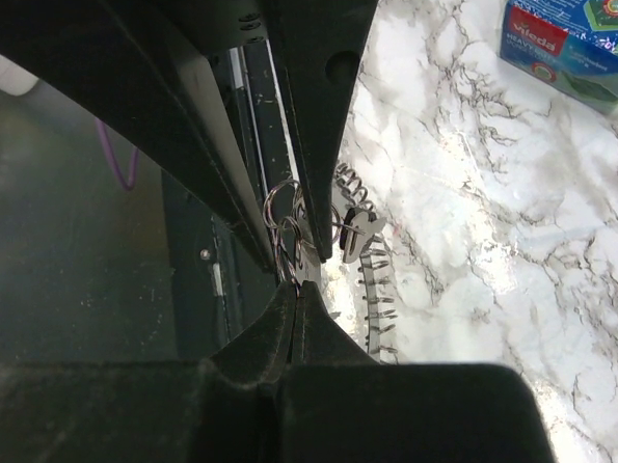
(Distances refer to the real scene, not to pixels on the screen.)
how far away is pixel (86, 210) from pixel (393, 66)
419 mm.
Estimate how far from the lens pixel (393, 66) is.
434 mm.
Measure how far pixel (617, 420) and pixel (378, 145) are from each other.
304 mm.
Tell me the distance from the viewpoint to pixel (367, 48).
450 mm.
How far from the camera would you say pixel (74, 166) is?
561 mm.
Estimate the distance between the camera and pixel (617, 420).
295 mm.
Is pixel (86, 210) nearer to the point the photo was taken from than pixel (586, 193)?
No.
camera to pixel (378, 145) distance pls
417 mm.
